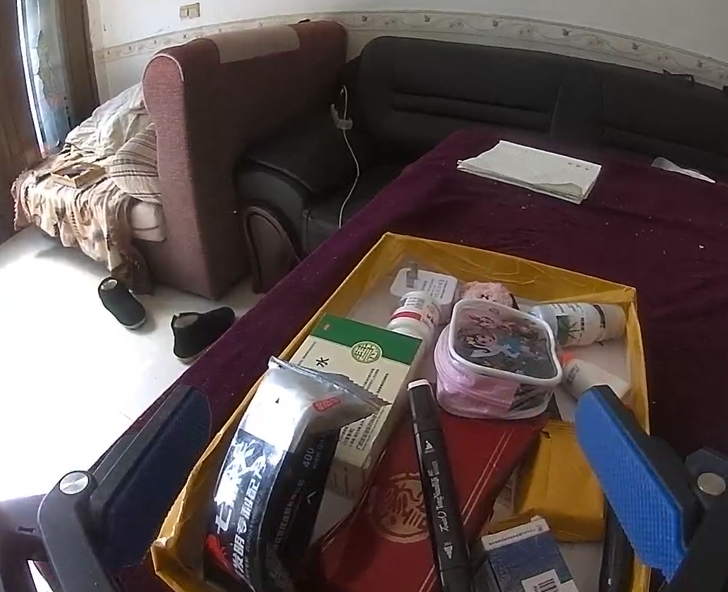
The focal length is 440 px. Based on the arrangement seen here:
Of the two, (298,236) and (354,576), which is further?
(298,236)

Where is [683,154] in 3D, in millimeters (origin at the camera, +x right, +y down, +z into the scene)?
(1131, -487, 1165)

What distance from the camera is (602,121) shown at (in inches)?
49.08

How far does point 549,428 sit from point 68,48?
3294 millimetres

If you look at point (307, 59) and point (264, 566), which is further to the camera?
point (307, 59)

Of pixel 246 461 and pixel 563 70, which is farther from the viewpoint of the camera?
pixel 563 70

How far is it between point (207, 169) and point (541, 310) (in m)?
1.20

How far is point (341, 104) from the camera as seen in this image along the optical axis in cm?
156.9

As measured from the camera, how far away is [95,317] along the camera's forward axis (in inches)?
58.35

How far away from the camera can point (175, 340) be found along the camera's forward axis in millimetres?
1297

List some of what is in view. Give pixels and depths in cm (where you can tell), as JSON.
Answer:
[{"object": "yellow box", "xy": [640, 326]}, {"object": "pink pouch", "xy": [496, 354], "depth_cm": 23.1}, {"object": "black marker", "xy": [443, 516], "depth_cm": 16.4}]

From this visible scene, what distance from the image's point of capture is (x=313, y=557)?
17.6 cm

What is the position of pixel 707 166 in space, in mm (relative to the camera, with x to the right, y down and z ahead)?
(1227, -445, 1132)

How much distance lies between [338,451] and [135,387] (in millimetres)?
1266

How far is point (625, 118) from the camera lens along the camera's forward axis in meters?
1.22

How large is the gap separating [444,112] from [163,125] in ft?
3.21

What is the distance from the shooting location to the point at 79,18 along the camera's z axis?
201.1 centimetres

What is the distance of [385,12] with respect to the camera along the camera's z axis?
156.5 centimetres
